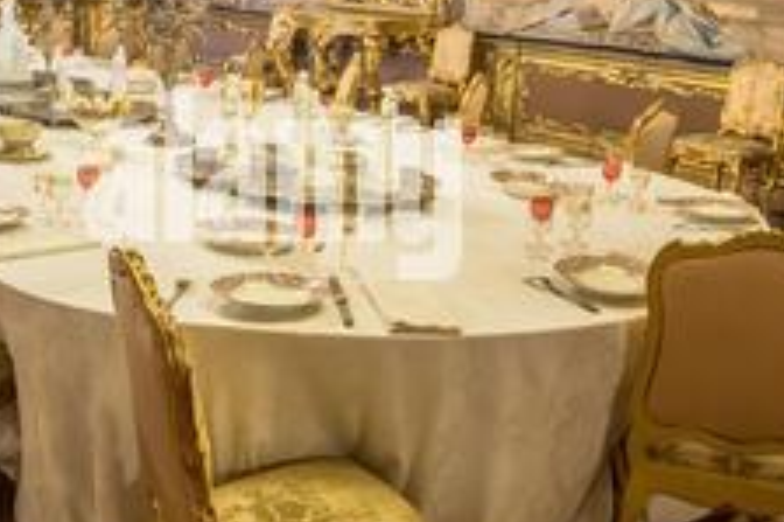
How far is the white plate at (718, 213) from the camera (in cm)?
368.6
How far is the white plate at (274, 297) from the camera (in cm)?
264.3
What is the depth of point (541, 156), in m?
4.545
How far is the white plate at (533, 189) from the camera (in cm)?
387.1
